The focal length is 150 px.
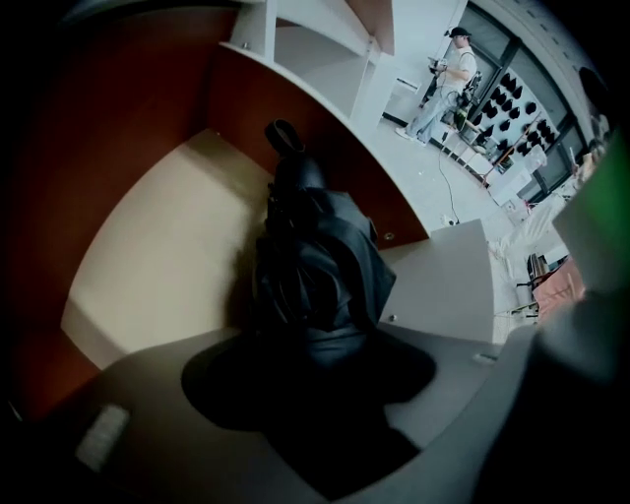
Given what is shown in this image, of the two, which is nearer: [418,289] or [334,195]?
[334,195]

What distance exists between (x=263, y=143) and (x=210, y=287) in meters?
0.149

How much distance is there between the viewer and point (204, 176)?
0.123m

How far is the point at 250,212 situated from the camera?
0.143 meters

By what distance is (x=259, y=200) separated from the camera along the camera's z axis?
0.149 m

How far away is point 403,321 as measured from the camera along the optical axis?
0.117m

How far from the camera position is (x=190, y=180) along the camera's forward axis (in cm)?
11.5

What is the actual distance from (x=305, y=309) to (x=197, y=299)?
10.1 cm

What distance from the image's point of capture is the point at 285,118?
0.101 metres

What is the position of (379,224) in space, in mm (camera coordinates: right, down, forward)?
(75, -28, 157)

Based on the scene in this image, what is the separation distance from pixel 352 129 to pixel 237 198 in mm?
123

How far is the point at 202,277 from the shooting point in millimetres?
111

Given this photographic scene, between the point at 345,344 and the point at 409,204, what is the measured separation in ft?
0.426

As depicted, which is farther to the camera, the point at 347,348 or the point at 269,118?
the point at 269,118

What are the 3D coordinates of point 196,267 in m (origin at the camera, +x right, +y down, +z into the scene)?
(-0.101, 0.015, 0.109)

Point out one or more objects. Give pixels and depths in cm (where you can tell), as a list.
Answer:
- open drawer (166, 246)
- folded black umbrella (317, 262): 7.5 cm

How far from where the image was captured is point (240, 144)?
5.40 inches
